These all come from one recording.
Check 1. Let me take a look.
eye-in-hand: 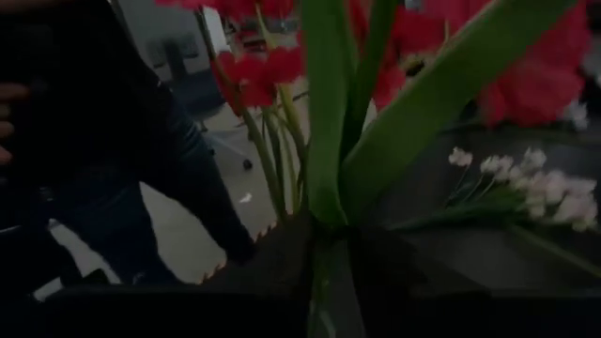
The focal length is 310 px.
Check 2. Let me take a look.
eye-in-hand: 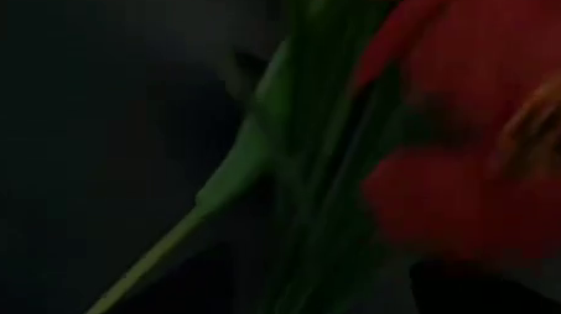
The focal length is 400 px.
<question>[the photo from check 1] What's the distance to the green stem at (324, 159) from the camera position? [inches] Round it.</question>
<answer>The camera is 4 inches from the green stem at (324, 159).</answer>
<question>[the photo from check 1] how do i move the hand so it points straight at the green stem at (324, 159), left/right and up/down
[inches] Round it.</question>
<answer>Adjust 0 inches to the left and 1 inch up.</answer>
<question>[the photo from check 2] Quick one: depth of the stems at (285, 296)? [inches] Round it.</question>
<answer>Around 5 inches.</answer>
